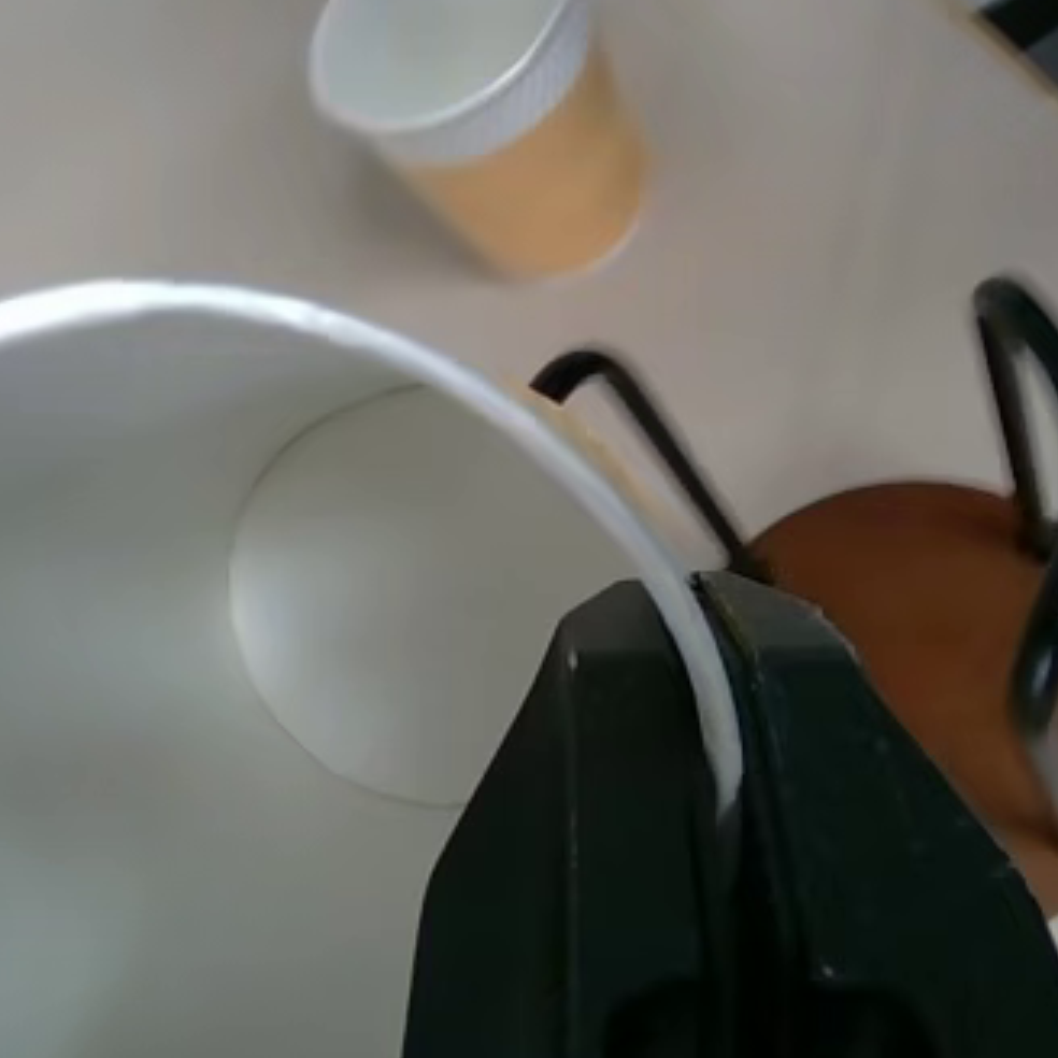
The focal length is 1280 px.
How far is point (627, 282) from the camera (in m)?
0.368
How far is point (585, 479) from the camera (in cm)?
7.1
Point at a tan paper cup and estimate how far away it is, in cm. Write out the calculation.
Pixel: (459, 62)
Edges: (367, 140), (604, 56)
Size in pixels = √((604 - 367)² + (140 - 56)²) = 251 px
Physical size ≈ 6.6 cm
Distance = focal length · physical size / size in pixels = 1280 · 6.6 / 251 = 33.7 cm
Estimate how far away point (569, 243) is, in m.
0.366
